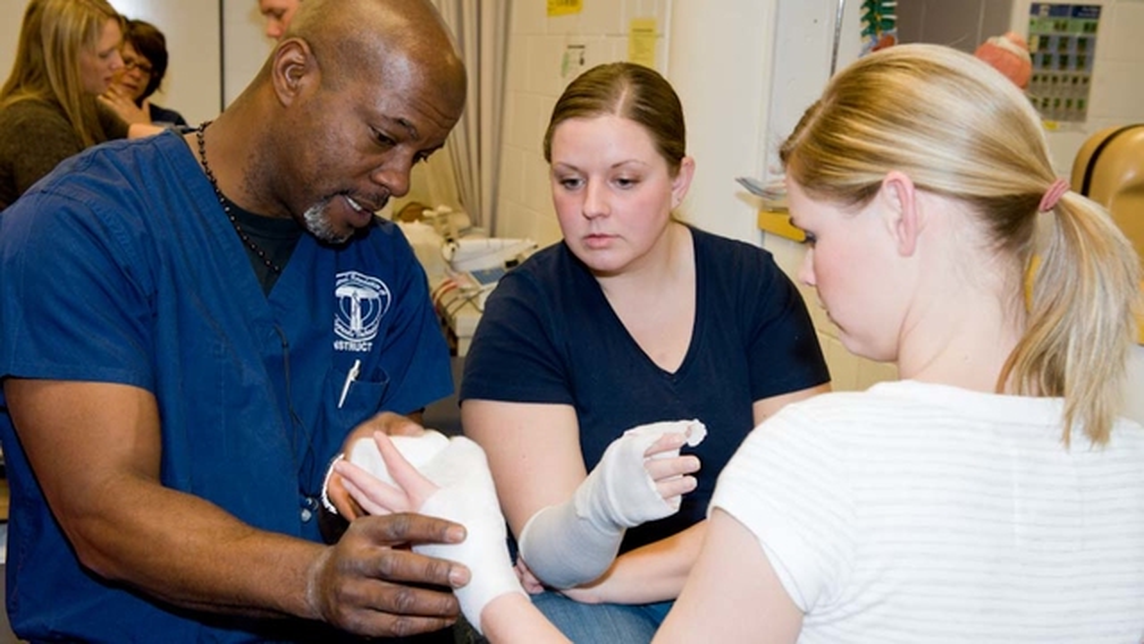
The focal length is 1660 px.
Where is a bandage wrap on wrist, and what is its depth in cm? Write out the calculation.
Pixel: (460, 508)
Opposite edges: (415, 437), (503, 593)
Size in the image = sqrt((503 - 415)**2 + (593 - 437)**2) = 179 px
True size ~ 15.3 cm
Distance = focal length * true size / size in the image = 1660 * 15.3 / 179 = 141.9 cm
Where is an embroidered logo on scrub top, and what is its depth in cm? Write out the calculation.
Pixel: (360, 310)
Opposite edges: (353, 349), (365, 276)
Size in the image = sqrt((365 - 353)**2 + (349 - 276)**2) = 74 px
True size ~ 8.2 cm
Distance = focal length * true size / size in the image = 1660 * 8.2 / 74 = 183.9 cm
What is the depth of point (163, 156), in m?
1.708
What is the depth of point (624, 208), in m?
1.841
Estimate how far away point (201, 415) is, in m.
1.649
